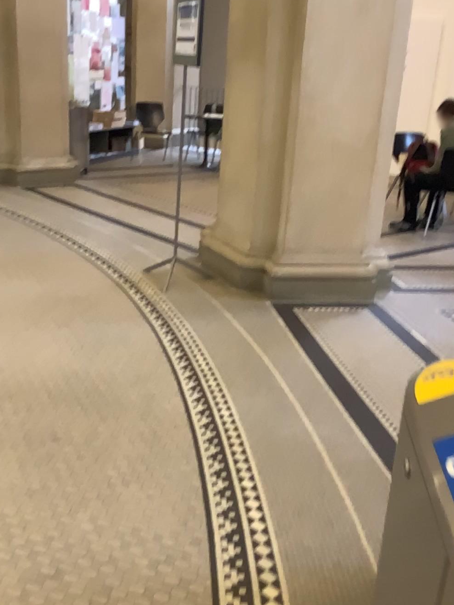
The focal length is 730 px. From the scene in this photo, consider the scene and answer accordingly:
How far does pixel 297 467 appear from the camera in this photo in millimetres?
2821

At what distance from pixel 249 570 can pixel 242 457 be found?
67 centimetres

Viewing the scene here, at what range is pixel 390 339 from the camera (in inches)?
167

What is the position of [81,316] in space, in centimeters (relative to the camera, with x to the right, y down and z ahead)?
(-85, 8, 423)

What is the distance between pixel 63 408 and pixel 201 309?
1524 mm

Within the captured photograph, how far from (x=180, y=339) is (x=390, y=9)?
2.30 meters

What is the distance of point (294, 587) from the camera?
2153mm

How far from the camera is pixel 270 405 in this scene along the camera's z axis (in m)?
3.31

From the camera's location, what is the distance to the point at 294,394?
3435 mm

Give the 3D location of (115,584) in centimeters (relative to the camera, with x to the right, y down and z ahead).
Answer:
(-33, 83, 212)

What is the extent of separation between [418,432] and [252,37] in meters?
4.05

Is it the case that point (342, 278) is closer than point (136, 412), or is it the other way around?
point (136, 412)

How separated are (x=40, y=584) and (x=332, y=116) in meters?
3.37

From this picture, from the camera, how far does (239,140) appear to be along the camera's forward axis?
4.91 meters

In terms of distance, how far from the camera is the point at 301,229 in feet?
15.6

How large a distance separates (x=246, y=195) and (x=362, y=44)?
1.18m

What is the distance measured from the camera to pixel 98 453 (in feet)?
9.22

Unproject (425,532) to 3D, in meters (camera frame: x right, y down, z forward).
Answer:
(0.25, 0.30, 0.95)

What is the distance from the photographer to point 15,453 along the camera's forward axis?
2760mm
